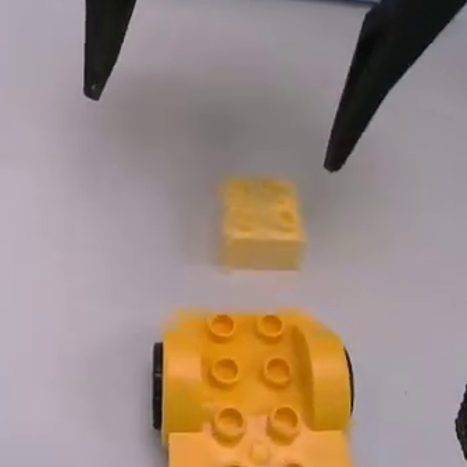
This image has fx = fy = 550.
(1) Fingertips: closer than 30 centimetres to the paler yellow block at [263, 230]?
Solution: Yes
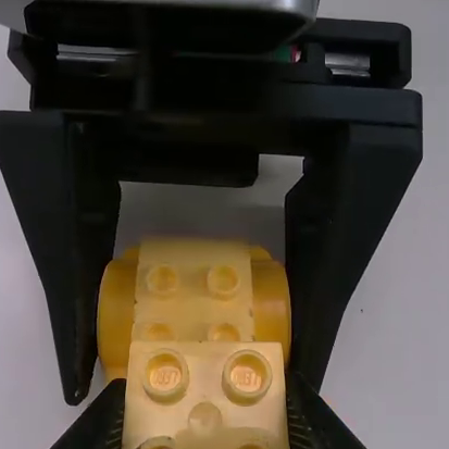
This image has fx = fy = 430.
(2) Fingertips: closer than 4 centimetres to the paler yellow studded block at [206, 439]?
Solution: Yes
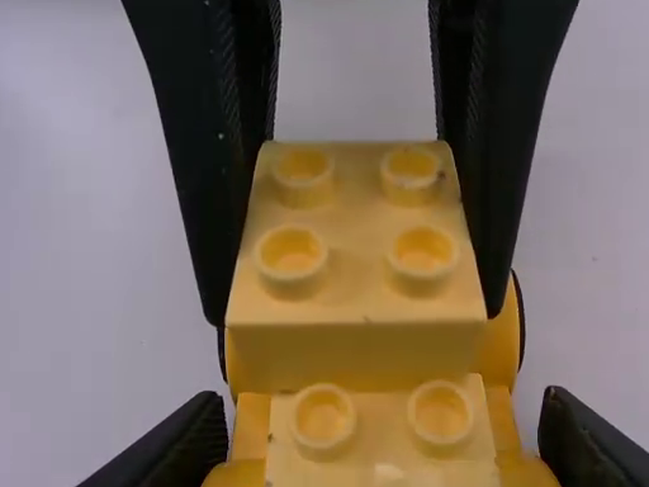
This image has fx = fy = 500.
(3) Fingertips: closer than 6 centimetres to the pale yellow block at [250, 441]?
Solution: Yes
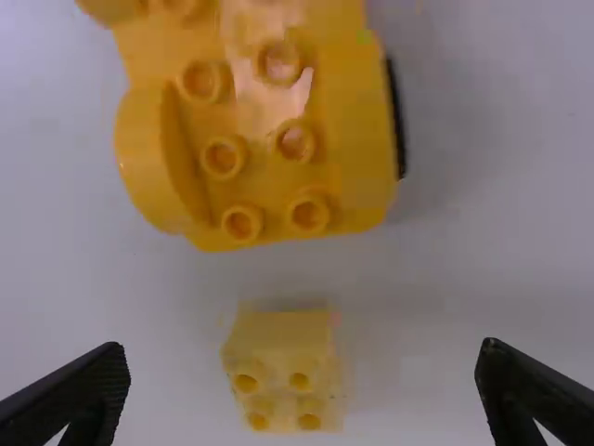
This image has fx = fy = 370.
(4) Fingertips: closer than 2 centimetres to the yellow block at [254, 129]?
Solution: No
